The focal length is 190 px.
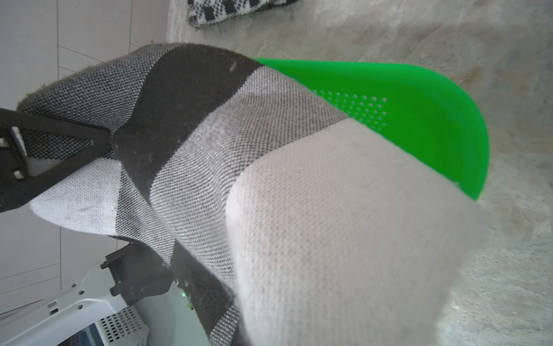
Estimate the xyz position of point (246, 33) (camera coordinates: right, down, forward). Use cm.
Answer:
(-4.4, -23.8, 34.1)

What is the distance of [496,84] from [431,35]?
0.074 m

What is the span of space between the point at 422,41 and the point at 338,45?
91 mm

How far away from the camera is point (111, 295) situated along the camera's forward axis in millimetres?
293

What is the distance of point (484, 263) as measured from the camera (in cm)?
18.4

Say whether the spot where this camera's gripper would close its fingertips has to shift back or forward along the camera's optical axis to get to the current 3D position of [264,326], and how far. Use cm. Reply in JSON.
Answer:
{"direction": "back", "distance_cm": 4.2}

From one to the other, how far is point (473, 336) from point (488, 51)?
0.254 meters

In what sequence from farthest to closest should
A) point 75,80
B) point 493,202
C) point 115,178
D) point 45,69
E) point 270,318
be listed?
1. point 45,69
2. point 493,202
3. point 115,178
4. point 75,80
5. point 270,318

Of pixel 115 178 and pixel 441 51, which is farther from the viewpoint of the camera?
pixel 441 51

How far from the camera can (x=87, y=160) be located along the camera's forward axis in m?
0.122

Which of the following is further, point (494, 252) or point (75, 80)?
point (494, 252)

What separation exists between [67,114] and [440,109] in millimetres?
236

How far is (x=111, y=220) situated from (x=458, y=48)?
0.342 meters

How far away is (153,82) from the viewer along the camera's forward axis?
11.4 cm

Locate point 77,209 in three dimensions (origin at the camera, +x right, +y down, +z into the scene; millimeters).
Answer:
(-136, 20, 135)

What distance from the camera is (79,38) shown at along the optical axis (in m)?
0.437

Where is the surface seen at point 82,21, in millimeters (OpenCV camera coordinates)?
(-419, -326, 430)

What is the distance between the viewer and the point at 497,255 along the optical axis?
0.585 ft

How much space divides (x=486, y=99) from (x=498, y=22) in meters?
0.063

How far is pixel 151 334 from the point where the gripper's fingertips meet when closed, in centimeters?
67.7

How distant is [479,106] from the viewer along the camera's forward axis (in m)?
0.182

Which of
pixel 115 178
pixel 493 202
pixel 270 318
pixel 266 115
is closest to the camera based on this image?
pixel 270 318

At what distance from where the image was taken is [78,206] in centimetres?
13.4

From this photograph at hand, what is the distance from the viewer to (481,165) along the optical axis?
0.384ft

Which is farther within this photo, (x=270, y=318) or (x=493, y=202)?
(x=493, y=202)

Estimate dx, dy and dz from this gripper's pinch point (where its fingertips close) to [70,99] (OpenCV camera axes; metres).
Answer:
(-0.117, -0.093, 0.016)

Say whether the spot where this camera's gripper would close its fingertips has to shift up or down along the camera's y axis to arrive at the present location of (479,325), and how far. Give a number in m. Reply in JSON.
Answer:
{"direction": "down", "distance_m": 0.083}
